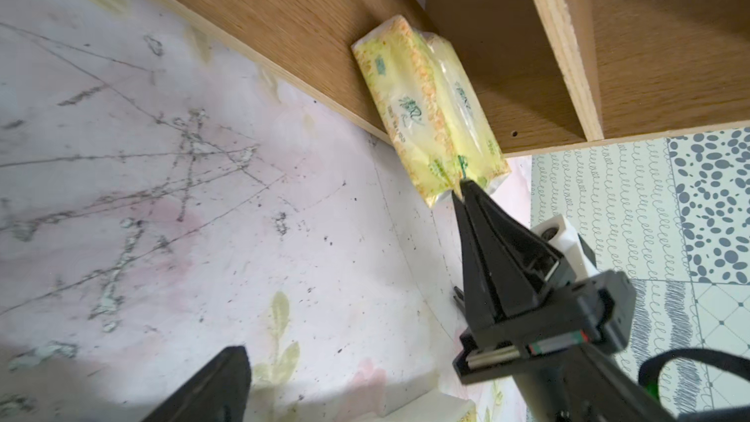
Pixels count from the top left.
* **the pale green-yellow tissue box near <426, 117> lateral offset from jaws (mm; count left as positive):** -13
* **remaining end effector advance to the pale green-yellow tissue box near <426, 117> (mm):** 159
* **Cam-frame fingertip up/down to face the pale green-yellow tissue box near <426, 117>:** up
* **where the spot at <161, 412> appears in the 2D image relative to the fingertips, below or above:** below
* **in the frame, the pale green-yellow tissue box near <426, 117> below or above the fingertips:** above
